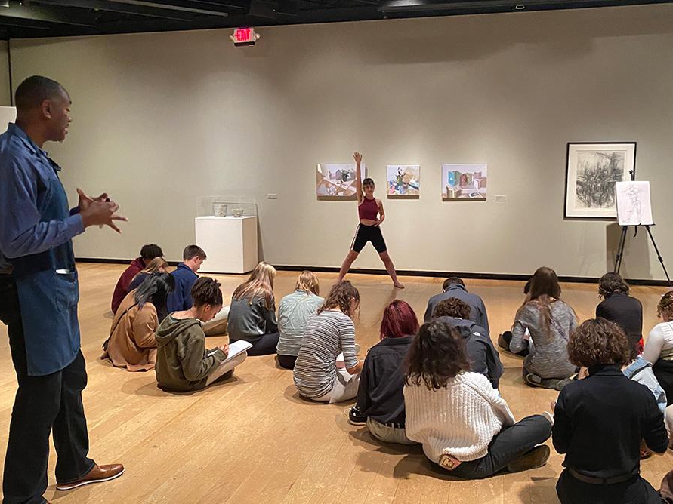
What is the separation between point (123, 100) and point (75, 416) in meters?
9.85

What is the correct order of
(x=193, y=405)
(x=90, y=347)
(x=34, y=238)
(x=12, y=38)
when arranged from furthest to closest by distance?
(x=12, y=38) → (x=90, y=347) → (x=193, y=405) → (x=34, y=238)

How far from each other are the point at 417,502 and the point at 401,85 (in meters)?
8.50

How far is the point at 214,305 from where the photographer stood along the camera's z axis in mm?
4953

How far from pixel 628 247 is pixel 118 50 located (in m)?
9.33

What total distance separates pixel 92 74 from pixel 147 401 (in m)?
9.08

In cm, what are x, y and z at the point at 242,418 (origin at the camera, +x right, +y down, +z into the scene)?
(-65, 114, 458)

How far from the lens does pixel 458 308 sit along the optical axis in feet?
14.9

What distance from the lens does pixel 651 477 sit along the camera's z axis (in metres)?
3.71

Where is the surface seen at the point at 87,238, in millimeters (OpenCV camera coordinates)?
(-4780, -269, 12777)

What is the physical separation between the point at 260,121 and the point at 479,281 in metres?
4.59

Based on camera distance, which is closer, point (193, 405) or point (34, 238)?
point (34, 238)

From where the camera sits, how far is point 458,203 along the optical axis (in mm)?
10850

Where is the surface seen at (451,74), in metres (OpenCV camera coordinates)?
(1.82, -2.83, 10.64)

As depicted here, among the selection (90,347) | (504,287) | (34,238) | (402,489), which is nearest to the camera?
(34,238)

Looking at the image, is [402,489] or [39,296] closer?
[39,296]

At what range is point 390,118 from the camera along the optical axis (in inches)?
432

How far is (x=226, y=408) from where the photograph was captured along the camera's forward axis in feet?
15.7

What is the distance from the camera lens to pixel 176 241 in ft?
39.9

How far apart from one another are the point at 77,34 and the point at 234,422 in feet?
33.5

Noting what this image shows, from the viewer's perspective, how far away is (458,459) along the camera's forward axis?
3.56 m

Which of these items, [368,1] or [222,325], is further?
[368,1]

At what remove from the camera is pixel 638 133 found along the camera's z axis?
33.1 feet
